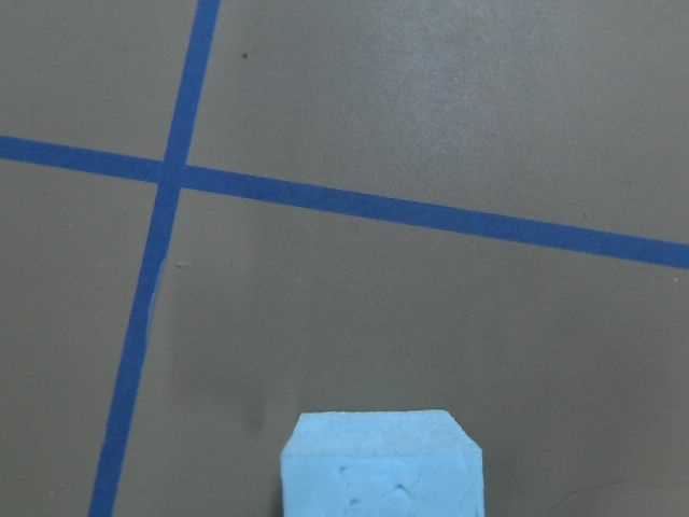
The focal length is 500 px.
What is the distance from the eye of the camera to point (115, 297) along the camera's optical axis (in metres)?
0.212

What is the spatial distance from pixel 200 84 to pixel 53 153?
2.83 inches

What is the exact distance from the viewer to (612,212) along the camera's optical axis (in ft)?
0.688

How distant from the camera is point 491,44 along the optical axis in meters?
0.218

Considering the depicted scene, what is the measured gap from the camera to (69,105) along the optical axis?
22.1cm

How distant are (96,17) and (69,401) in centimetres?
17.0

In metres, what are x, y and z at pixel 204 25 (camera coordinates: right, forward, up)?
(-0.063, 0.222, 0.104)

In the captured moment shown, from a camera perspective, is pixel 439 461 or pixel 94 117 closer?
pixel 439 461

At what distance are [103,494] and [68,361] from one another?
0.188 ft

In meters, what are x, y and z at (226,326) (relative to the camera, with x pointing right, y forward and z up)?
(-0.050, 0.210, -0.030)

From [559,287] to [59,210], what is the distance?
21.7cm

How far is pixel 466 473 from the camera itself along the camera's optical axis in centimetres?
14.4

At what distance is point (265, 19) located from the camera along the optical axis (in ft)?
0.727

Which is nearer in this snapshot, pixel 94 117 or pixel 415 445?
pixel 415 445

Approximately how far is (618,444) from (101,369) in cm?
21.6

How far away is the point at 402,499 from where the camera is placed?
0.469 ft

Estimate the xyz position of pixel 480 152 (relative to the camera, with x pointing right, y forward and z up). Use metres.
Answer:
(0.058, 0.213, 0.045)

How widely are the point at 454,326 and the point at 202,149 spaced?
0.133 metres

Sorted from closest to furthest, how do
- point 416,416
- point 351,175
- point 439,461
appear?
1. point 439,461
2. point 416,416
3. point 351,175

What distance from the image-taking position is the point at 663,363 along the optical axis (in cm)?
20.4

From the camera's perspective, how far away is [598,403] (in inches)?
7.99

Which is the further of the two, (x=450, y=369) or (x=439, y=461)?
(x=450, y=369)

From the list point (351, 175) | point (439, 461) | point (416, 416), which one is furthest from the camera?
point (351, 175)
